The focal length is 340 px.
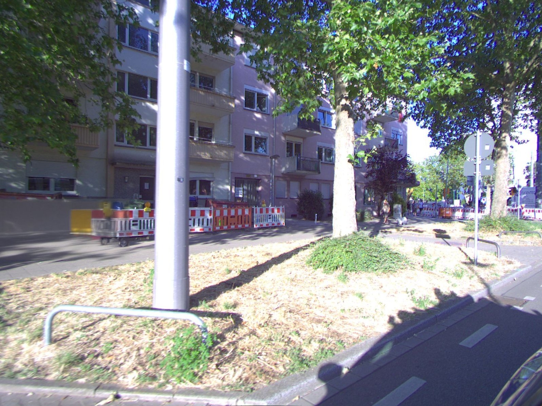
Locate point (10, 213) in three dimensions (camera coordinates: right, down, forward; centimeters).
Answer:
(-704, 28, 890)

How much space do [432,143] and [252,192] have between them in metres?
13.9

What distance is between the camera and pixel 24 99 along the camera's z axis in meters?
6.40

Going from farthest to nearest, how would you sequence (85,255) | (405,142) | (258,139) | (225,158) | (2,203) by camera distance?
(405,142) → (258,139) → (225,158) → (2,203) → (85,255)

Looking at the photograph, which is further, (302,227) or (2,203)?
(302,227)

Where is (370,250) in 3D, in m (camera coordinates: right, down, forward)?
(1.83, 0.83, 6.23)

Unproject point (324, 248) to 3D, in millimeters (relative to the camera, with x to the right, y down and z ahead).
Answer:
(1031, 837, 6528)

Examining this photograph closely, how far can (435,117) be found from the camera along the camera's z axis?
21350 millimetres

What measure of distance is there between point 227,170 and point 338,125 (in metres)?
14.1

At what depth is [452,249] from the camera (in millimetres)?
9126

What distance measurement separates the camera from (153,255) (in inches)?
342

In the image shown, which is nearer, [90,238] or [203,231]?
[90,238]

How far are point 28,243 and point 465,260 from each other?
11.3 meters

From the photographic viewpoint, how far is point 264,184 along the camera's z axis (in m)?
22.8

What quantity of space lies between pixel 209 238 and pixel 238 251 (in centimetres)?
381

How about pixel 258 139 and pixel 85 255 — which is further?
pixel 258 139

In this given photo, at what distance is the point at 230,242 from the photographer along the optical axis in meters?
11.1

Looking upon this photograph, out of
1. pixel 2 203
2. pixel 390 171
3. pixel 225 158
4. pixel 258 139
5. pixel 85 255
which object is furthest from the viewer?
pixel 390 171

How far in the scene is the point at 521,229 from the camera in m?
13.1

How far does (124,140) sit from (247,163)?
7781 mm

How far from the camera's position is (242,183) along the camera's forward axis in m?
22.0

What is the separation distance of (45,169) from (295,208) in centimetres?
1565

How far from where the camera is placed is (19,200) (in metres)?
9.78
